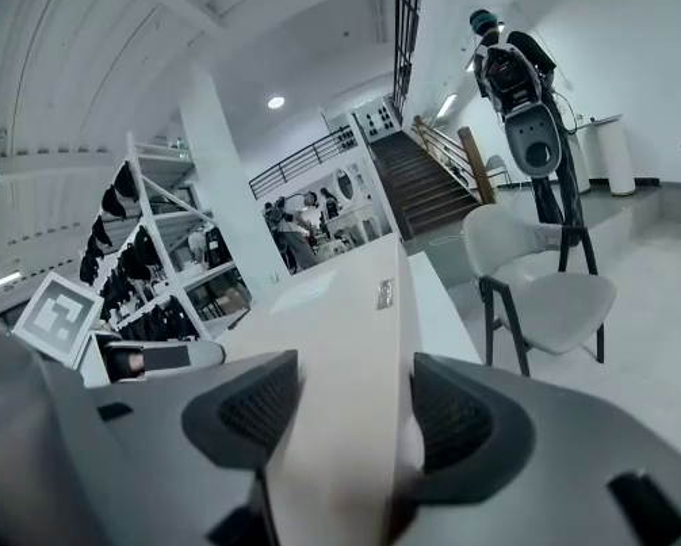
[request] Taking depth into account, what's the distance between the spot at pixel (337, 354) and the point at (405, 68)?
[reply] 5.84 m.
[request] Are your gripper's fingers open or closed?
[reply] My gripper is open, with its two fingers spread apart.
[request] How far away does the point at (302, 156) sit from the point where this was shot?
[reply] 6.41 m.
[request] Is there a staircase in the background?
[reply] Yes, there is a staircase with dark steps in the background.
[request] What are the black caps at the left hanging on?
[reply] The black caps are hanging on the white metal shelving rack.
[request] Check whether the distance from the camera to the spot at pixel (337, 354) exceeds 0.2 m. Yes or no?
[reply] No.
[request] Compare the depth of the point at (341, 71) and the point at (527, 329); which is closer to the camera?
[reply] The point at (527, 329).
